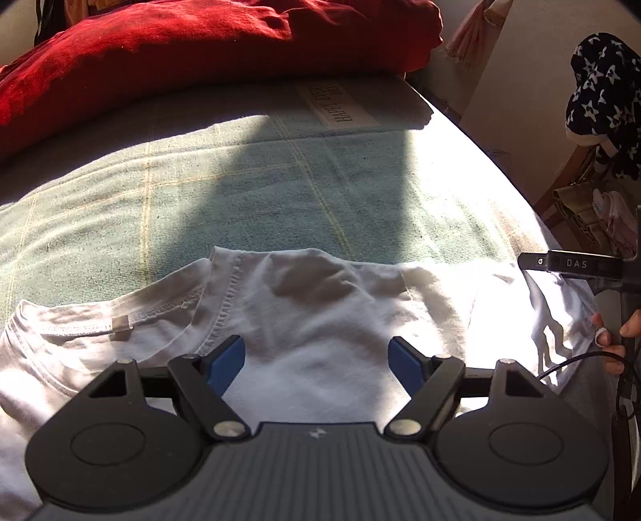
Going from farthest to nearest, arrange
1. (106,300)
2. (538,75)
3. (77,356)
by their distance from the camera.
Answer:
(538,75)
(106,300)
(77,356)

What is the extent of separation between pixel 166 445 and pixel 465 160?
434 millimetres

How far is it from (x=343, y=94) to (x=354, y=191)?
8.92 inches

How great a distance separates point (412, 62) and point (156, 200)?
52.5 centimetres

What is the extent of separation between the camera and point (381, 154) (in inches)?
12.63

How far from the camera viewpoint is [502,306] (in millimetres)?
229

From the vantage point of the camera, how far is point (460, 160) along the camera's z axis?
355mm

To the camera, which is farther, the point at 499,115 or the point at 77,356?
the point at 499,115

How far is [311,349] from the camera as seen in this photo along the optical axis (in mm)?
189

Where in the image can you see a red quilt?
(200, 44)

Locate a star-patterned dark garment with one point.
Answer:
(605, 92)

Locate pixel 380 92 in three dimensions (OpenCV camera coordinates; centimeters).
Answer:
(10.5, -30.1, 43.1)

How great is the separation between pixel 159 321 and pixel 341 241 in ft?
0.501

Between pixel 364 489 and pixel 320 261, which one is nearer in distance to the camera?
pixel 364 489

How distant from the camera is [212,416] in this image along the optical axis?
2.53 inches

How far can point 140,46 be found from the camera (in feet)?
0.829

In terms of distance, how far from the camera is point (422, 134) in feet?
1.215

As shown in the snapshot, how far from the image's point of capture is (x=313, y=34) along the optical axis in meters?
0.348

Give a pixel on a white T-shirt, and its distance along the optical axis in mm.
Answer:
(321, 305), 205 mm

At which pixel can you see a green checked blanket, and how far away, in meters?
(240, 192), 0.257 meters

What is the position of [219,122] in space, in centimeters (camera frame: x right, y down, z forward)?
(-11.8, -17.9, 31.4)
